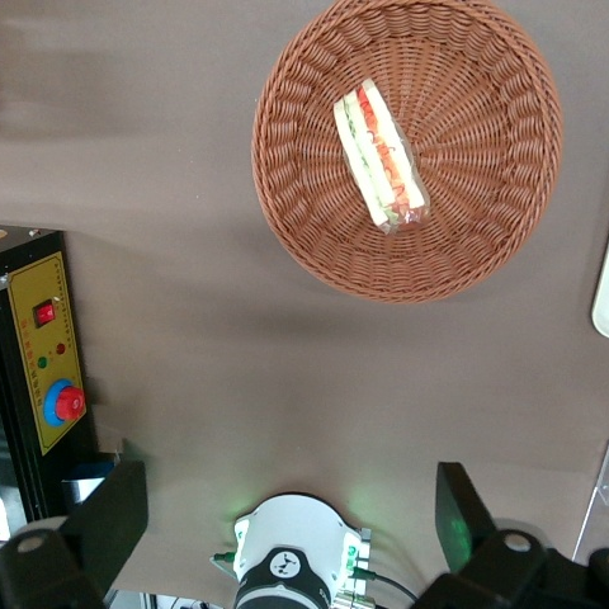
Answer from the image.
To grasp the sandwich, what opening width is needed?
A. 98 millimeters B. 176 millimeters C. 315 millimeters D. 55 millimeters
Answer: D. 55 millimeters
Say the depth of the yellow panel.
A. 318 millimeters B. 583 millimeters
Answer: B. 583 millimeters
